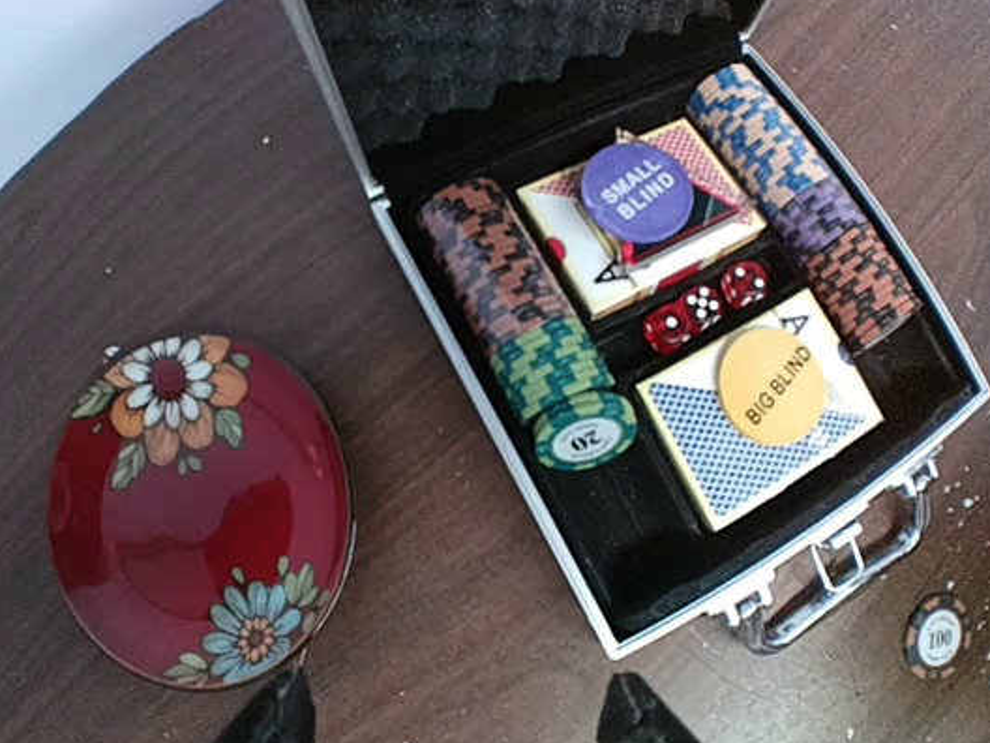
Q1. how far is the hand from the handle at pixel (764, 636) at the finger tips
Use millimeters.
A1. 179

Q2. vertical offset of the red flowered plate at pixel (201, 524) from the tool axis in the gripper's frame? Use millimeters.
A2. down 79

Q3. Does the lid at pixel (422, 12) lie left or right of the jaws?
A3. left

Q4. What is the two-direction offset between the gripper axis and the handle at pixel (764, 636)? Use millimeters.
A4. right 122 / down 95

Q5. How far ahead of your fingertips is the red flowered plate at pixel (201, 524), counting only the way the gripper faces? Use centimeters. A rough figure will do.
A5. 15

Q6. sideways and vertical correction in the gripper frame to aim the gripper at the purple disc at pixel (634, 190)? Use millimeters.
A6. right 72 / up 56

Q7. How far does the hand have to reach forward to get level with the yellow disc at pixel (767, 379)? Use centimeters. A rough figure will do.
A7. 14

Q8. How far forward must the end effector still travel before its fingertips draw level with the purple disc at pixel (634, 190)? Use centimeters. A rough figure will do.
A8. 19

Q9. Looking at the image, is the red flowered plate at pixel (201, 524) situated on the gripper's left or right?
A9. left

